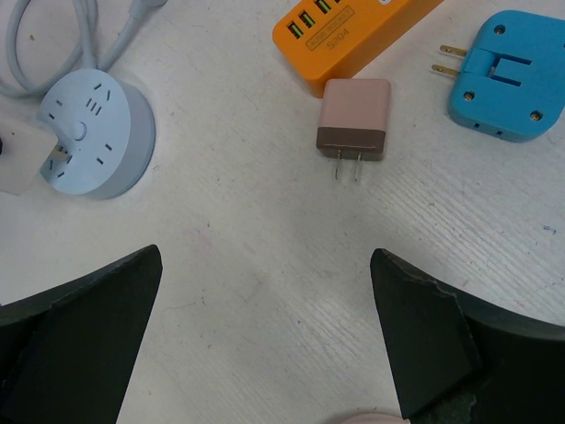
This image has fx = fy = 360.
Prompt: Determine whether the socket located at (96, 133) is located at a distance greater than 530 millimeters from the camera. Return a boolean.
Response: false

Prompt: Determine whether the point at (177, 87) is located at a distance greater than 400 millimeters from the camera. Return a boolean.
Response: false

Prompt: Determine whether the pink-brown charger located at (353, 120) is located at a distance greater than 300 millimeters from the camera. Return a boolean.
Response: false

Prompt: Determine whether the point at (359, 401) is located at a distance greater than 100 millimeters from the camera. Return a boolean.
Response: true

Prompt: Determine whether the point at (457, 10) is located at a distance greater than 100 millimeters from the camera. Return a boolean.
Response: true

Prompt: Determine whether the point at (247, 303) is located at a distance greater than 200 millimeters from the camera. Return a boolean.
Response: true

